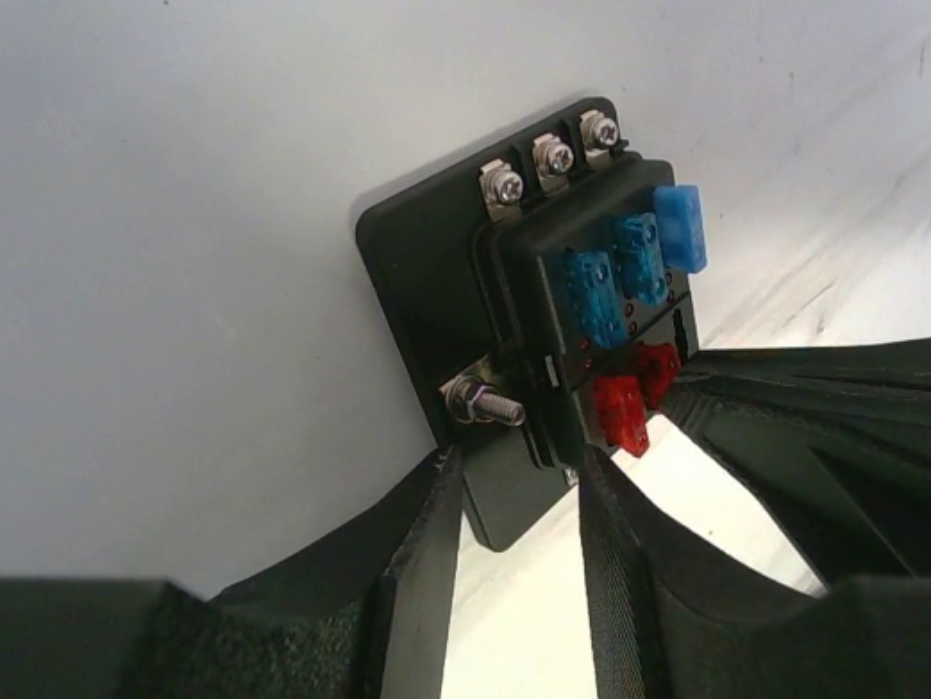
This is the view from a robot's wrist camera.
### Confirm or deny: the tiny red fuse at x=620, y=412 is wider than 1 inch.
No

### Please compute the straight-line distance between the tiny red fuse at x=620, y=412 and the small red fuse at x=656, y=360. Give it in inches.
0.6

